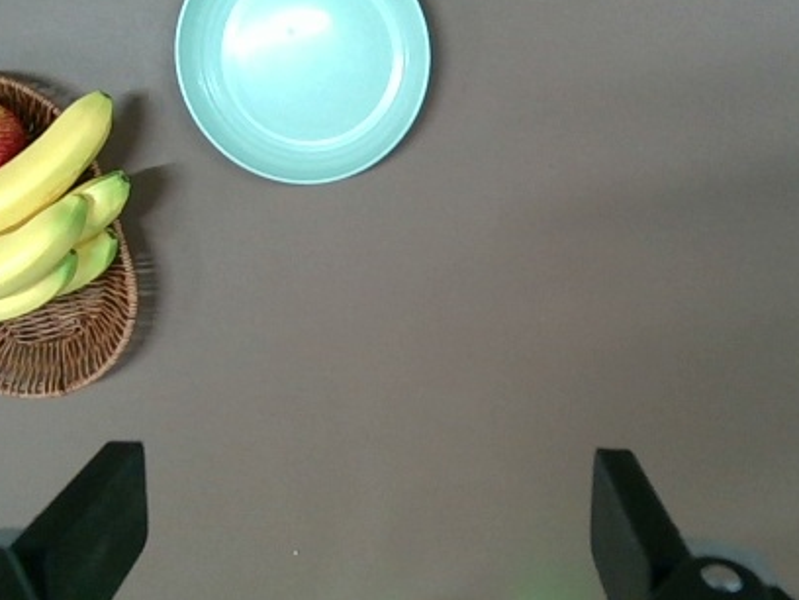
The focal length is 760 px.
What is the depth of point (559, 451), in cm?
68.0
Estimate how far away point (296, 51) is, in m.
0.605
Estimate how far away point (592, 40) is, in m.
0.601
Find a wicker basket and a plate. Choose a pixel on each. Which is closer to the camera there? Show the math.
Wicker basket: at (47, 351), depth ~ 66.1 cm
Plate: at (300, 28), depth ~ 60.0 cm
Compare the depths: 60.0 < 66.1
Answer: plate
